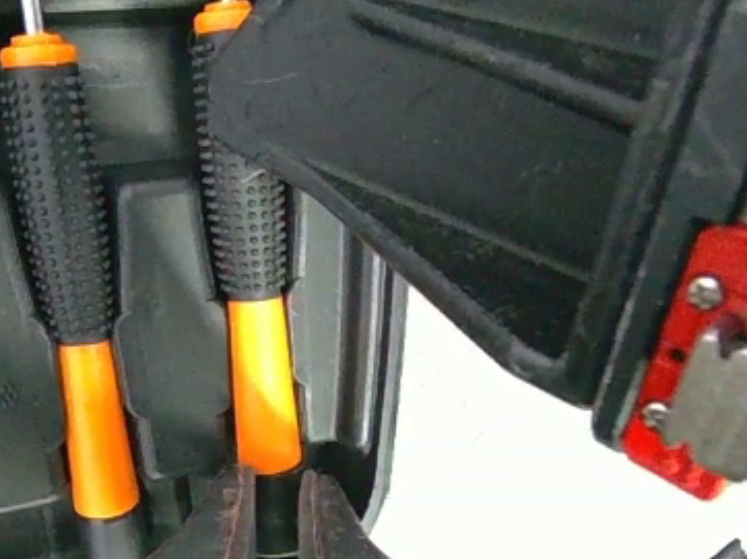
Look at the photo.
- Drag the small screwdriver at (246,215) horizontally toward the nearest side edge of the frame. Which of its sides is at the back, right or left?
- right
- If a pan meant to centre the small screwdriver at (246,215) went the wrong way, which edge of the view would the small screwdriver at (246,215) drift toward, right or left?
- left
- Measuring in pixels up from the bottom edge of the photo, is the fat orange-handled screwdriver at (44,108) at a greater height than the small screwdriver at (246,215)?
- yes
